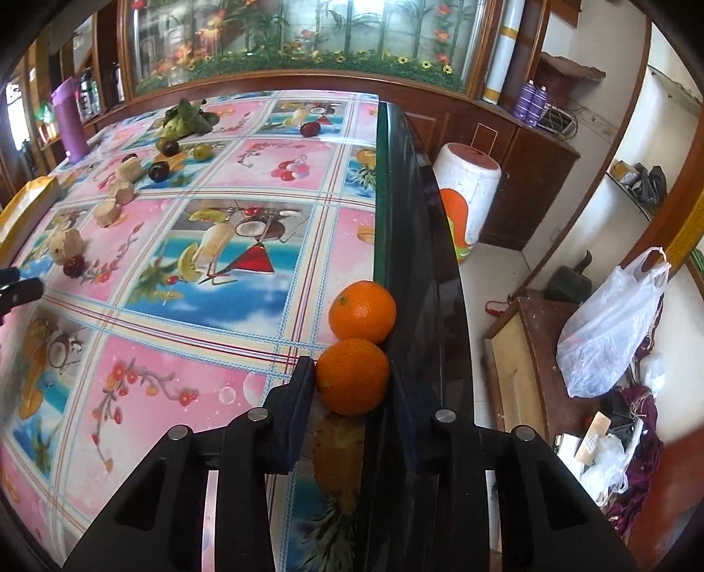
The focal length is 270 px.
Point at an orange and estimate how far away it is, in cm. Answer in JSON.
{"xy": [353, 368], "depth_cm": 10.5}
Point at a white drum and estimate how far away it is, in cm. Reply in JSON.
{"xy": [467, 175], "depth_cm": 88.7}
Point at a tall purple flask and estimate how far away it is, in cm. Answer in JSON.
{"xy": [526, 94], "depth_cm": 74.0}
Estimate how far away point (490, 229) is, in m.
1.287
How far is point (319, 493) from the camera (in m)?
0.099
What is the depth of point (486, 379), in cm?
90.2
